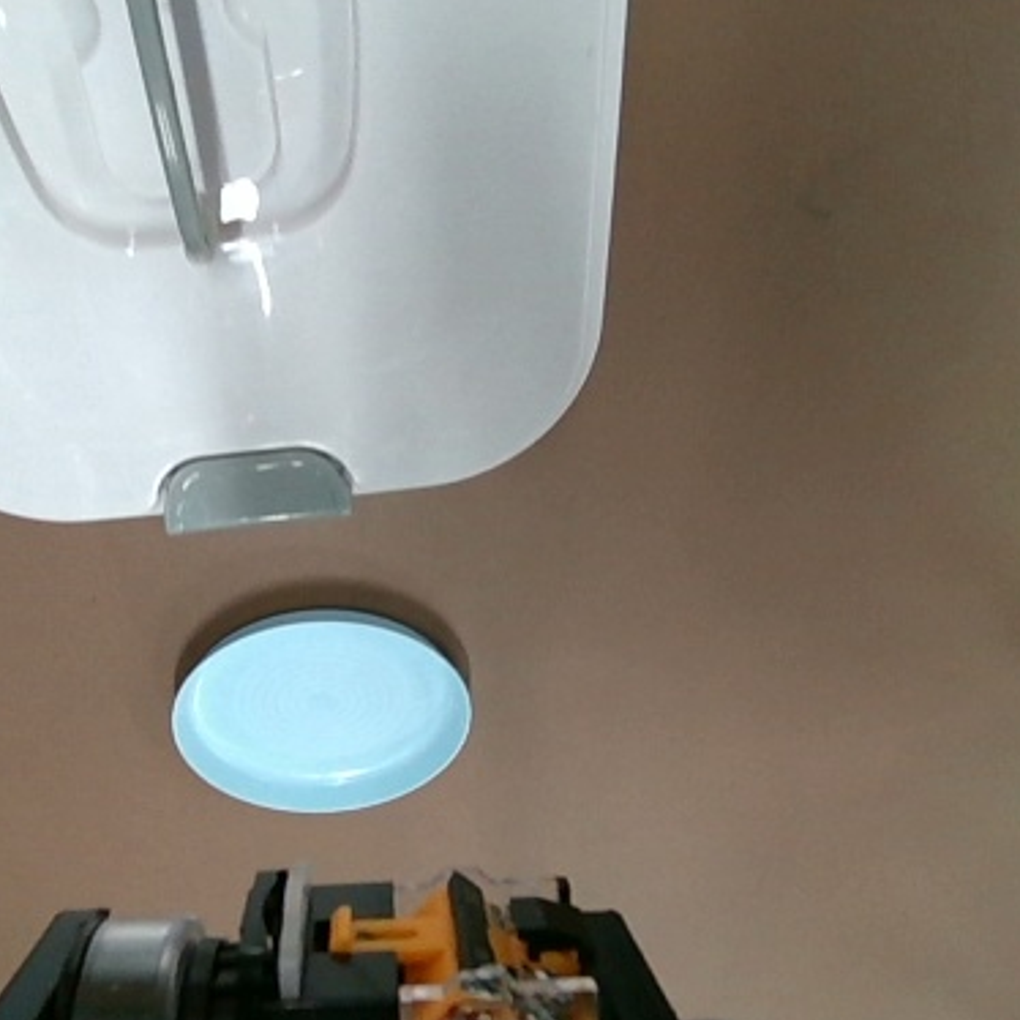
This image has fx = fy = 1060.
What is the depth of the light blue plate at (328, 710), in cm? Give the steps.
Real size ≈ 18.3 cm
Edges: (175, 711), (470, 711)
Apparent size = 470 - 175 = 295 px
Depth = focal length · real size / apparent size = 1060 · 18.3 / 295 = 65.8 cm
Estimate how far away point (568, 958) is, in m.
0.141
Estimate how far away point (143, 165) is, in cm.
29.2
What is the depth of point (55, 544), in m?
0.568
